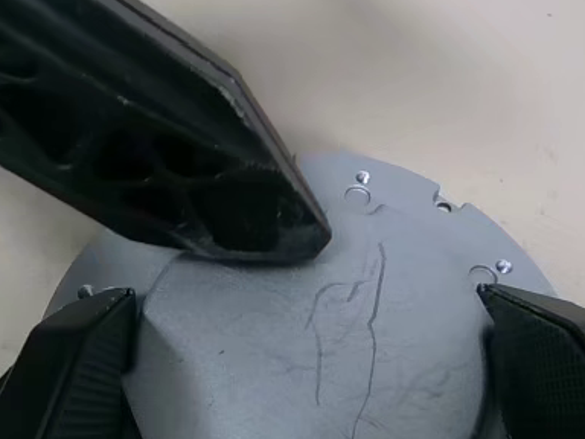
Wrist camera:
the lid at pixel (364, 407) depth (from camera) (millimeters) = 88
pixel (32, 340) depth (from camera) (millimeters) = 72
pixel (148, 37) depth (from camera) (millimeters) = 76
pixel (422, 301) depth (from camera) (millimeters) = 99
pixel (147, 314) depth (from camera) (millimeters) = 94
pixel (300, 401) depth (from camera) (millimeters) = 88
